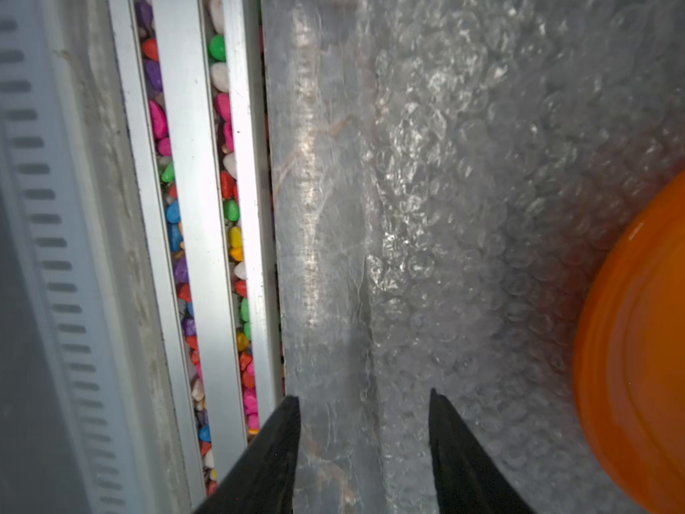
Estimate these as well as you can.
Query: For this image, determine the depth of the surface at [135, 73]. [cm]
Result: 12.2 cm.
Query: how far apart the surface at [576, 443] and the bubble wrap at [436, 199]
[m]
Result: 0.118 m.
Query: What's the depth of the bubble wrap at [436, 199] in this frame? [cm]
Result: 10.9 cm.
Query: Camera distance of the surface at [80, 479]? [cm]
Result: 18.5 cm.
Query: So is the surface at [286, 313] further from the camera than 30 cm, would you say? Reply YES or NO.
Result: NO.
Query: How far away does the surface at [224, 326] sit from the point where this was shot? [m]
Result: 0.142 m.
